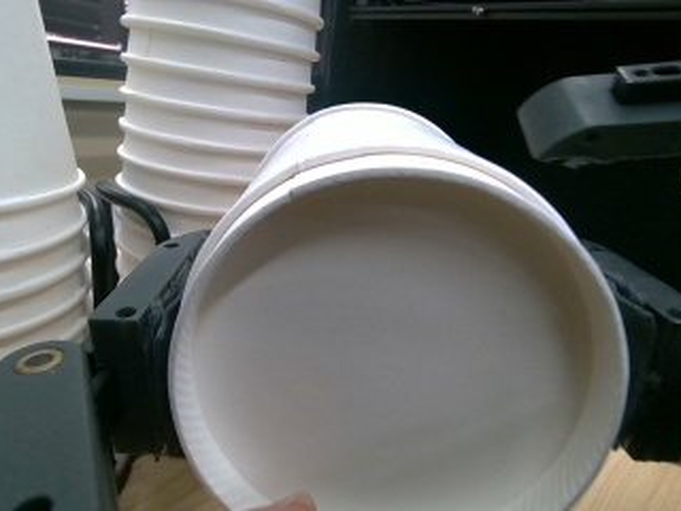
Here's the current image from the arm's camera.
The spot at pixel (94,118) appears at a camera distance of 58.1 inches.
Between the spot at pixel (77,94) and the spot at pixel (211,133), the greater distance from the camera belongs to the spot at pixel (77,94).
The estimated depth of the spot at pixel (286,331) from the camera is 2.8 inches.
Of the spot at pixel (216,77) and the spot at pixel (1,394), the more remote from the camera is the spot at pixel (216,77).
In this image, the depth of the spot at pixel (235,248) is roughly 2.7 inches.
